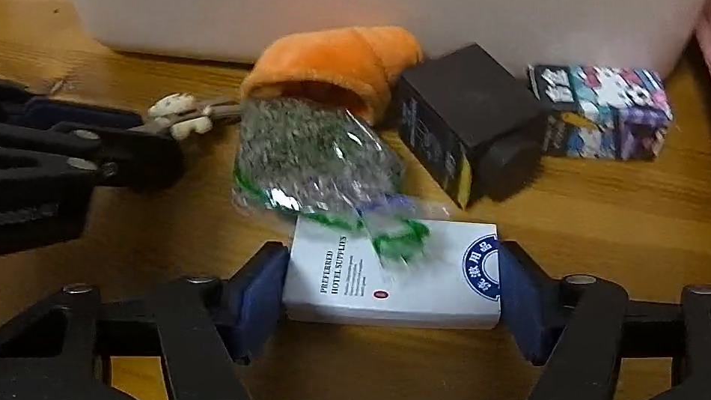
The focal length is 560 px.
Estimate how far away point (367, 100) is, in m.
0.180
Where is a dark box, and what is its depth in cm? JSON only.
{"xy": [464, 117], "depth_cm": 17.2}
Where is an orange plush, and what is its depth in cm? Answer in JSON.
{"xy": [337, 65], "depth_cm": 17.2}
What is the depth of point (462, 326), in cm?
14.4
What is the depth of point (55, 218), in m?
0.110
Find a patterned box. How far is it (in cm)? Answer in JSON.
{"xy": [606, 106], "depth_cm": 18.7}
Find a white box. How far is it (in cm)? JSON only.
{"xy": [393, 275], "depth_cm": 13.7}
